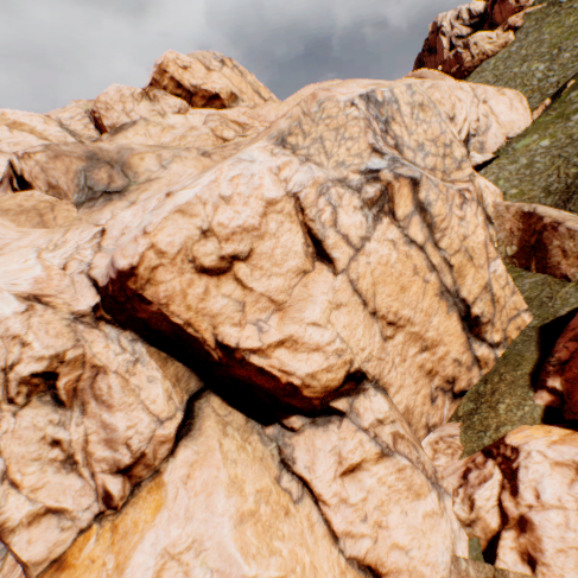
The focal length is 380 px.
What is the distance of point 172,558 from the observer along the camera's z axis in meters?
11.1

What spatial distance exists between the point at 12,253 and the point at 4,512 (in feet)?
35.3

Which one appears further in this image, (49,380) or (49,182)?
(49,182)

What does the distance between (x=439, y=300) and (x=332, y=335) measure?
6.02 metres

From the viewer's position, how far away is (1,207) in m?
21.9

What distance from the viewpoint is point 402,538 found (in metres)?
12.4

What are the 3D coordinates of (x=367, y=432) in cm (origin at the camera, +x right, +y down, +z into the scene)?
(298, 540, 1367)

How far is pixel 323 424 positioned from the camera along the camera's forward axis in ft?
45.8

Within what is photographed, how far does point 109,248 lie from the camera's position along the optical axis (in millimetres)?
17624

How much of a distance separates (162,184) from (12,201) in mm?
8080

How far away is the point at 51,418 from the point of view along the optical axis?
1320 cm

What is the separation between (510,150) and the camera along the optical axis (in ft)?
109

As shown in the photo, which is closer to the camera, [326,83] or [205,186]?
[205,186]

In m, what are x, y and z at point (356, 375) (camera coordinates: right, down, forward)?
(2.56, 3.23, 13.72)

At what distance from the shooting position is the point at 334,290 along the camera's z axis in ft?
44.8

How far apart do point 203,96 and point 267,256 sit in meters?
28.5

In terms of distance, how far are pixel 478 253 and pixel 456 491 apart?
10738 millimetres

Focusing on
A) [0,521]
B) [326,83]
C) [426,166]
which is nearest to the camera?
[0,521]

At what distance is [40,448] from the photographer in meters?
13.2

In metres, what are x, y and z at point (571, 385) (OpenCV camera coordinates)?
(12.18, 4.13, 14.99)

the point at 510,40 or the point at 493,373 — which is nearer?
the point at 493,373

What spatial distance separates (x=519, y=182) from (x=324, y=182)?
75.3 ft

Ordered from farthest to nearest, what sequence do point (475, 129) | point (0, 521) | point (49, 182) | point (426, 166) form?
point (475, 129)
point (49, 182)
point (426, 166)
point (0, 521)
